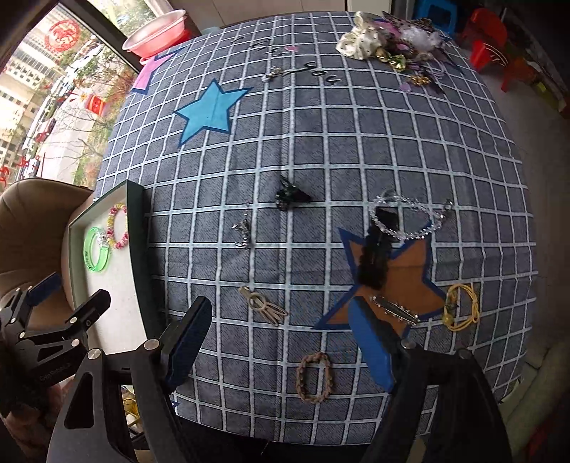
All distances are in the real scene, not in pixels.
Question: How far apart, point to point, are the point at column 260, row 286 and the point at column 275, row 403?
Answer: About 14.5 centimetres

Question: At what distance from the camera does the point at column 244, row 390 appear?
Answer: About 21.7 centimetres

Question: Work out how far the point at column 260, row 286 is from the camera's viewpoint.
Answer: About 22.8 centimetres

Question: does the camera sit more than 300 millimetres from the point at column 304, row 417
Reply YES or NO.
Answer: NO

